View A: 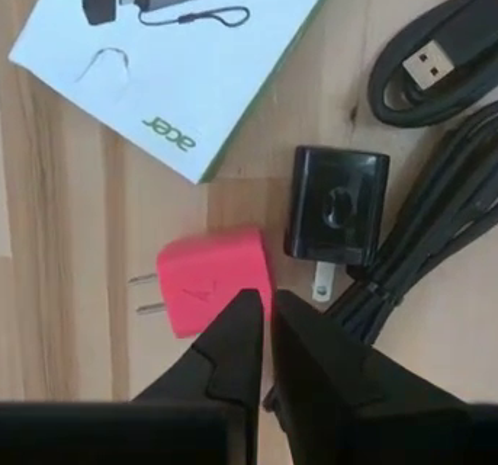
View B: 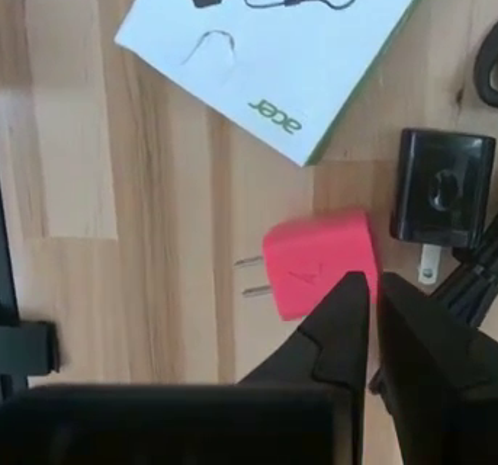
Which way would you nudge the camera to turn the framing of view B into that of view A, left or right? Right
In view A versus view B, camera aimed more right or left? Right
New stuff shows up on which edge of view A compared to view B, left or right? Right
